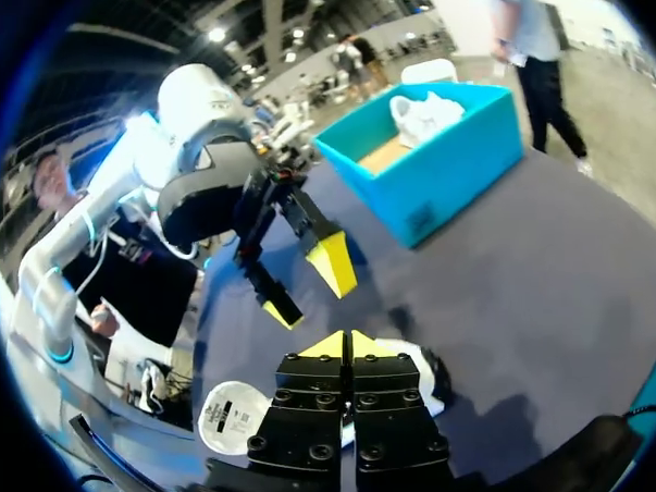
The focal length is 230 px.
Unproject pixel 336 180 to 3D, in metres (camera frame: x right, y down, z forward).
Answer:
(0.023, -0.186, 0.631)

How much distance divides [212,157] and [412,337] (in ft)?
0.95

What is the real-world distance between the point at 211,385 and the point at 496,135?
0.75 metres

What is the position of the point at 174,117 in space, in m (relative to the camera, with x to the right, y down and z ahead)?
(-0.174, -0.141, 0.182)

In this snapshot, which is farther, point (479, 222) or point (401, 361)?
point (479, 222)

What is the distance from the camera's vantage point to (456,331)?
223mm

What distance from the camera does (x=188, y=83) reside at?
19.2cm

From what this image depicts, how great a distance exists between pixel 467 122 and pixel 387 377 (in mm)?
313

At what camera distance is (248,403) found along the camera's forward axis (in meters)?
0.17

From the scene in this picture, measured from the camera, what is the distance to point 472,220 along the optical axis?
0.969 ft

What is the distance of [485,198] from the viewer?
300mm

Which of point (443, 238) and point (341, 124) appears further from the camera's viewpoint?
point (341, 124)

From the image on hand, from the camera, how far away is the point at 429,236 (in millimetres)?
330

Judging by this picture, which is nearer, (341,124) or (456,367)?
(456,367)

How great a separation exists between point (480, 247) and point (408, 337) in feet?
0.52

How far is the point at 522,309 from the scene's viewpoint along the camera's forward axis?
18.2 centimetres

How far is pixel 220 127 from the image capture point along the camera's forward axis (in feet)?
0.62
